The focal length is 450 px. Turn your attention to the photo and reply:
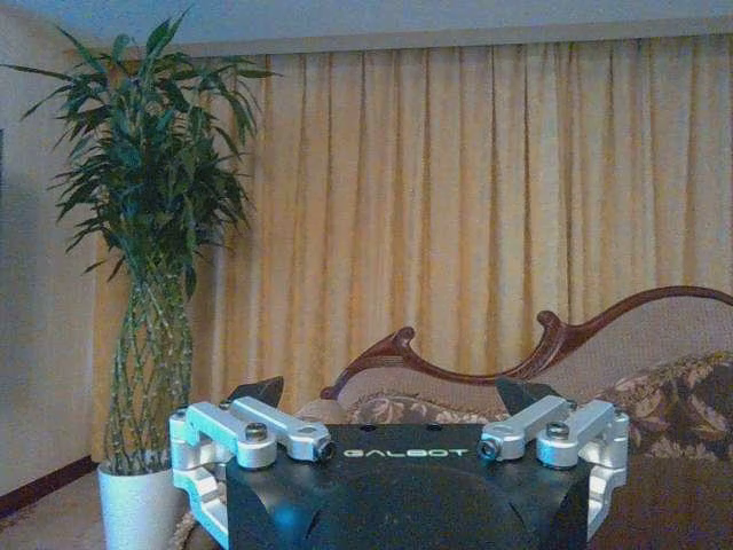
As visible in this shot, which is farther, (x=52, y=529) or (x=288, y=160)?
(x=288, y=160)

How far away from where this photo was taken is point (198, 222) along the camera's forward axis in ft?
5.94

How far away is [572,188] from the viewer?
7.522ft

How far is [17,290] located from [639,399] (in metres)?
2.65

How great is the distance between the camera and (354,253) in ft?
7.96

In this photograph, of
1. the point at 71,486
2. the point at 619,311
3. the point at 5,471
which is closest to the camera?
the point at 619,311

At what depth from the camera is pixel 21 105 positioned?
6.872 feet

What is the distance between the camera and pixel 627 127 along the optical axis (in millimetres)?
2298

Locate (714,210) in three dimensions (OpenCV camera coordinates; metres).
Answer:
(1.716, -0.348, 2.222)

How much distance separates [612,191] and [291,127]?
173.0cm

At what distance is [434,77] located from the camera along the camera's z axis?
94.54 inches

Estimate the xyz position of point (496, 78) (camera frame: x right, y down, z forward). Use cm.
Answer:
(67.1, -106.0, 235.7)

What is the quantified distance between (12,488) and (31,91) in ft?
6.20

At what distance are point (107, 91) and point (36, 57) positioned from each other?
73.0 centimetres

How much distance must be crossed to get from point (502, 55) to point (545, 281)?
1207 millimetres

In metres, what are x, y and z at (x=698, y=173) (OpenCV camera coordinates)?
(1.651, -0.535, 2.242)

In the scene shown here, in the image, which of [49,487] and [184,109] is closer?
[184,109]

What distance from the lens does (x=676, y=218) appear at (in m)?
2.24

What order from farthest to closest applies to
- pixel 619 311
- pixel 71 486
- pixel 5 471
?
pixel 71 486, pixel 5 471, pixel 619 311

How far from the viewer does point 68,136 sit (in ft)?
7.71

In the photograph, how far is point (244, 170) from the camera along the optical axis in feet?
8.18

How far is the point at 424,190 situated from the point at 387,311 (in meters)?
0.66
